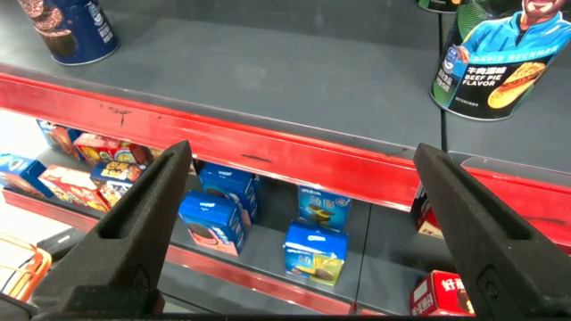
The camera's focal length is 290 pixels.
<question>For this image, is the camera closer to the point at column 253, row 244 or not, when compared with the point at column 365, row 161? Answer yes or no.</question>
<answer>No.</answer>
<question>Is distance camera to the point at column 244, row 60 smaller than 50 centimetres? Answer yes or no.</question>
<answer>Yes.</answer>
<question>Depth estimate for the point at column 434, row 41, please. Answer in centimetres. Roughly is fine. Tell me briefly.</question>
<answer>Roughly 30 centimetres.</answer>
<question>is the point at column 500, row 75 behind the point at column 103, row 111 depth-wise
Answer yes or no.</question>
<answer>No.</answer>
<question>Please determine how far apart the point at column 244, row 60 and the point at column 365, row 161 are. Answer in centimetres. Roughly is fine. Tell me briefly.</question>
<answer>Somewhere around 16 centimetres.</answer>
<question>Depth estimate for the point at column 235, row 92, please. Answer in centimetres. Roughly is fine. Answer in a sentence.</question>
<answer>I'd estimate 26 centimetres.</answer>
